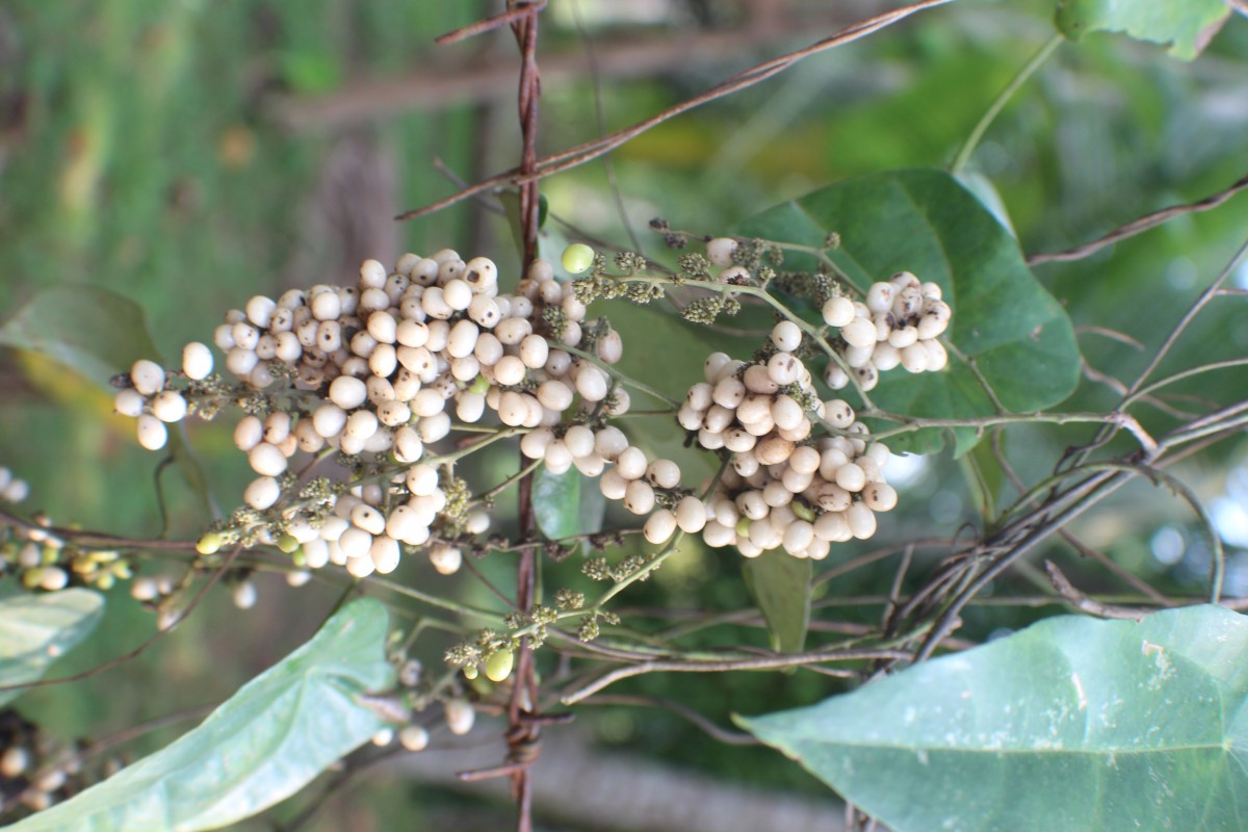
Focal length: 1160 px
Query: Judging from the image, how far is the cluster of white berries at column 389, row 392 from the thin brown twig at column 726, row 667 in centimetres?
Result: 9.9
Query: Judging from the image, how far is the vine stem at column 1001, row 104 from the large green leaf at column 965, row 279 in centimetres?
Result: 6.0
Query: Judging from the image, how far is the spot at pixel column 410, row 383 from the berry bunch on stalk at column 541, row 394 in centimetres?
Result: 2.9
Query: Judging from the image, how far is the spot at pixel column 71, row 600 from the spot at pixel column 544, row 394 in centimetres?
Result: 16.0
Query: Work out whether the spot at pixel column 544, row 394 or the vine stem at column 1001, row 104 is the more distant one.
Result: vine stem at column 1001, row 104
Query: Range to the spot at pixel column 1241, row 680 in centimetres?
Result: 25.9
Query: Tell me the distance from the camera to the thin brown twig at column 726, row 667. I need it in centimetres.
Result: 26.8
